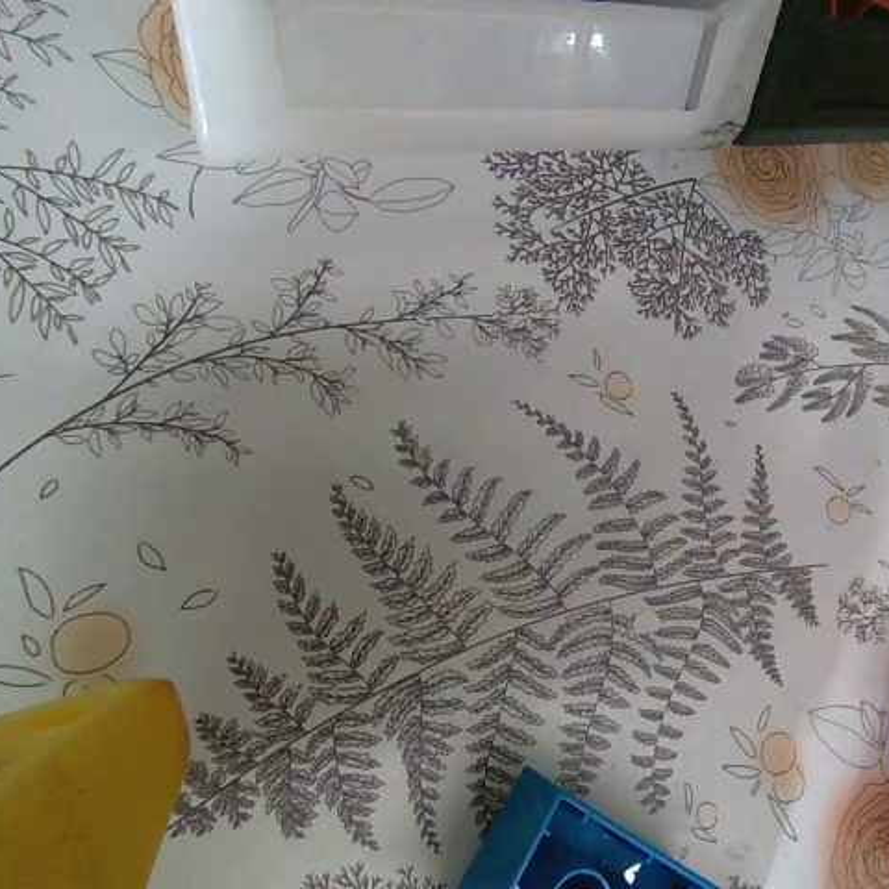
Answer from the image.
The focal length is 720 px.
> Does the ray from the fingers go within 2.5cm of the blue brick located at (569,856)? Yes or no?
no
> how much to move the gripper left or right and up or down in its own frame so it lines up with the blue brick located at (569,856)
Move 0.6cm right and 5.9cm down.
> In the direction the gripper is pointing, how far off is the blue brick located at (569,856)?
2.0cm ahead.
